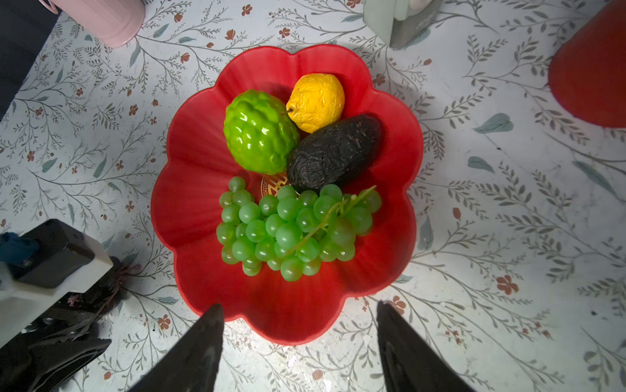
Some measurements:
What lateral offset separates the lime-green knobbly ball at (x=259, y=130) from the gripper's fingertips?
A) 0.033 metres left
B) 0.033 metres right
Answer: A)
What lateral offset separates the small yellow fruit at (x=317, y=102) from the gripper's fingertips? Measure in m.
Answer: 0.016 metres right.
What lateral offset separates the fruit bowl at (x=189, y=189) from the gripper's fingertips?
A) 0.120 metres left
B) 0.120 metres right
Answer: A)
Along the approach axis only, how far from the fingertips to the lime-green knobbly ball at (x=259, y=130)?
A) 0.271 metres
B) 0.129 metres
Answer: B)
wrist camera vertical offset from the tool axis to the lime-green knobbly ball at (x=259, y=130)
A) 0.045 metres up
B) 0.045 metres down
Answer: A)
